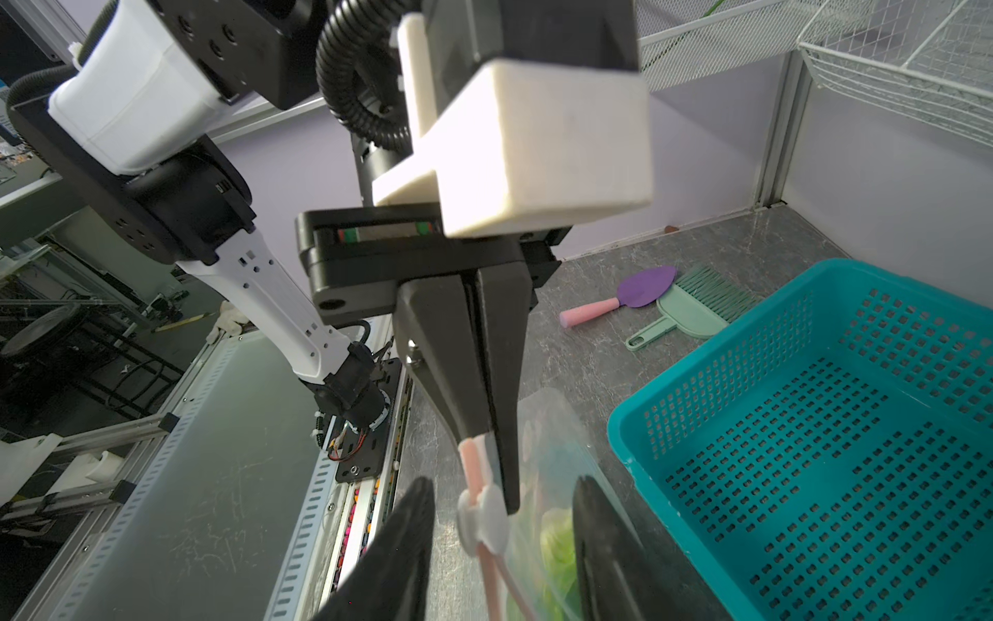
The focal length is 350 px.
If you want to line up with the teal basket near (805, 449), is it a left or a right move?
Options: right | left
Answer:
right
Report the distance the teal basket near (805, 449) lies ahead of the fingertips along the gripper's heading.
Options: 14.1 inches | 8.2 inches
Answer:
8.2 inches
